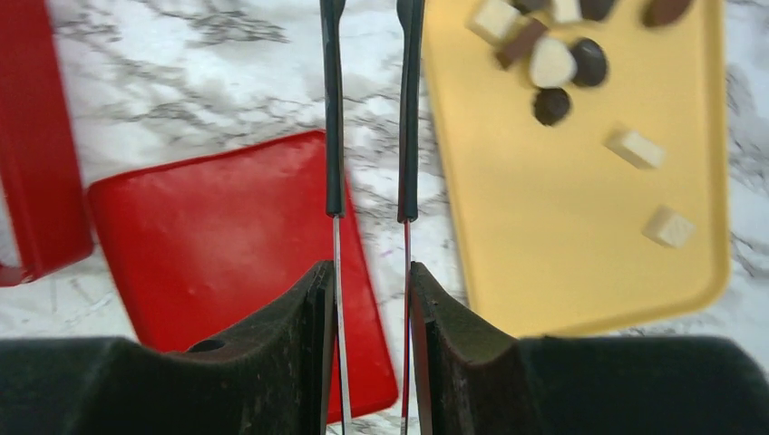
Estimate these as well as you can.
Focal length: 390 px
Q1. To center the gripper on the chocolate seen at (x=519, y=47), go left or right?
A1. right

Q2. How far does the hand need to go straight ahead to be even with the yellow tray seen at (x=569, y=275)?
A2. 9.7 cm

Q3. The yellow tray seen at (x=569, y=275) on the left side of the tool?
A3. no

